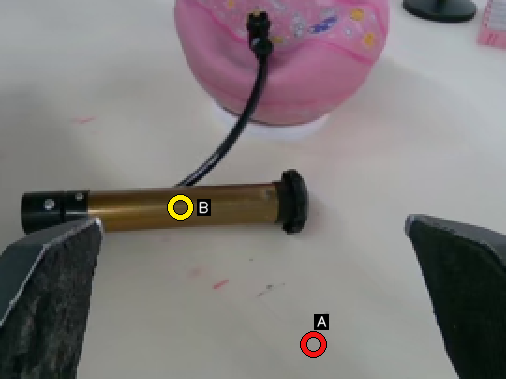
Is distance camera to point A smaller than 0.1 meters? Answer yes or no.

No

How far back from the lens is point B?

Point B has a depth from the camera of 0.292 meters.

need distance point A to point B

Measured in 3D, the distance from point A to point B is 0.119 meters.

